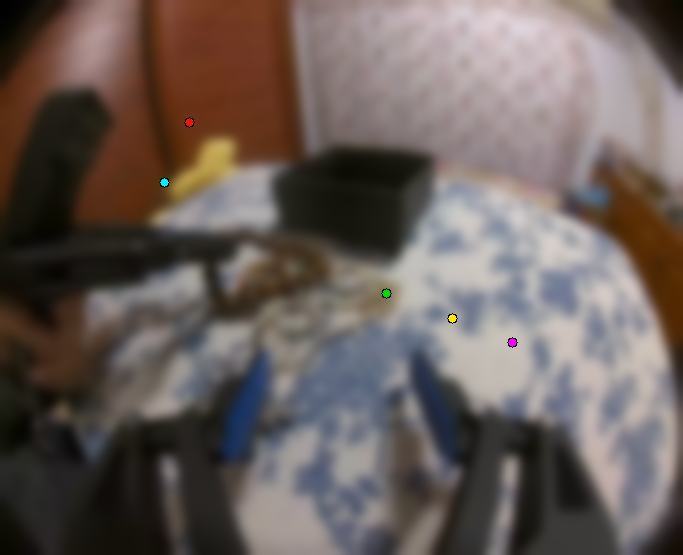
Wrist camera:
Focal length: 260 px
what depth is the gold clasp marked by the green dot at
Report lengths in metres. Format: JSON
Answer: {"value_m": 0.174}
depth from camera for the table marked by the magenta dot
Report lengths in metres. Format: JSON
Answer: {"value_m": 0.142}
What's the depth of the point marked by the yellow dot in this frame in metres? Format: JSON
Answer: {"value_m": 0.163}
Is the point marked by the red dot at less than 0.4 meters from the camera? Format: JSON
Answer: {"value": false}
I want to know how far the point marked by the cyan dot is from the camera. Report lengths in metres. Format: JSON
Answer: {"value_m": 0.736}
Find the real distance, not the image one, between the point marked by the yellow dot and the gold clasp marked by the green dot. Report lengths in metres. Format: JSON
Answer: {"value_m": 0.048}
